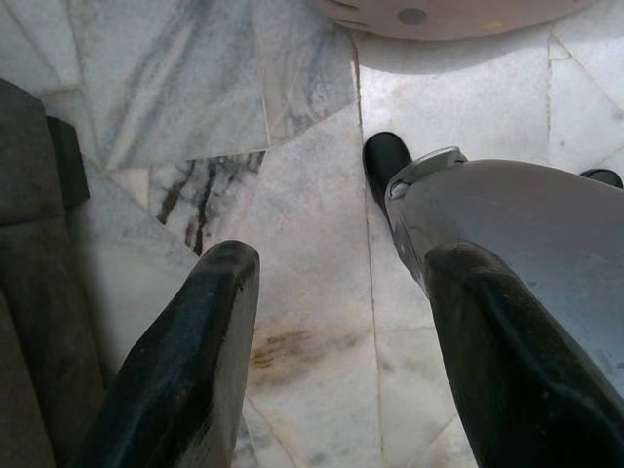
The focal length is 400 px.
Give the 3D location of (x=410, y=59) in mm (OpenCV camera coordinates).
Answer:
(137, -247, 565)

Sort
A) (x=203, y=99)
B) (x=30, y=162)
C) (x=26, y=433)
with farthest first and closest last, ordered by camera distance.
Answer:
(x=203, y=99)
(x=30, y=162)
(x=26, y=433)

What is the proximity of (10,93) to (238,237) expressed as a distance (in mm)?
356

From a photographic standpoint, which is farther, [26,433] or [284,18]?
[284,18]

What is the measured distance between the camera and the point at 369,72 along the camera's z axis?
0.57 m

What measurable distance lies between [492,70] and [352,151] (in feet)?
0.75

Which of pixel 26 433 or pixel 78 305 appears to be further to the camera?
pixel 78 305

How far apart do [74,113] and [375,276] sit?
55.5 cm

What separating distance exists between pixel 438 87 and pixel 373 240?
0.24 meters

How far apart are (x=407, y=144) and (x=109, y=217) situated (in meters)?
0.50

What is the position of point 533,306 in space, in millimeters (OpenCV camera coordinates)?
(37, 13, 66)

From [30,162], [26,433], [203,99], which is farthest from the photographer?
[203,99]

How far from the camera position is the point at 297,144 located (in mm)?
605

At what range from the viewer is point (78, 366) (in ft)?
1.88

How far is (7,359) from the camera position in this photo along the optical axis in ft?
1.41

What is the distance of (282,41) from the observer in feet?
1.90

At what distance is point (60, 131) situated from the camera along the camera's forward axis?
1.973 ft

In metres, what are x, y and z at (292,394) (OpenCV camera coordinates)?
(-0.041, 0.284, 0.685)

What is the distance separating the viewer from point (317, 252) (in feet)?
2.08

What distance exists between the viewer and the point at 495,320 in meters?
0.07

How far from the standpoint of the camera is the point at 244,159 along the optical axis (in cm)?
61.8

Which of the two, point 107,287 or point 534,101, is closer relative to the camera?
point 534,101

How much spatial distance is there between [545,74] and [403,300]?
0.39 meters
